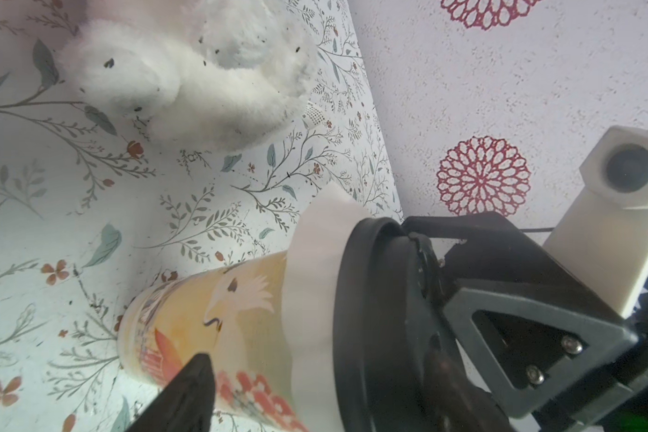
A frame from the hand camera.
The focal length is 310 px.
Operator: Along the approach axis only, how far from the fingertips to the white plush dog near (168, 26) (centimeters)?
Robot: Estimated 13.5 centimeters.
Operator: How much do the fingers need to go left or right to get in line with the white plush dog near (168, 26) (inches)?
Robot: My estimate is 3.5 inches left.
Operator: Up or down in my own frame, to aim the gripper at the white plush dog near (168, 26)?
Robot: It's up.
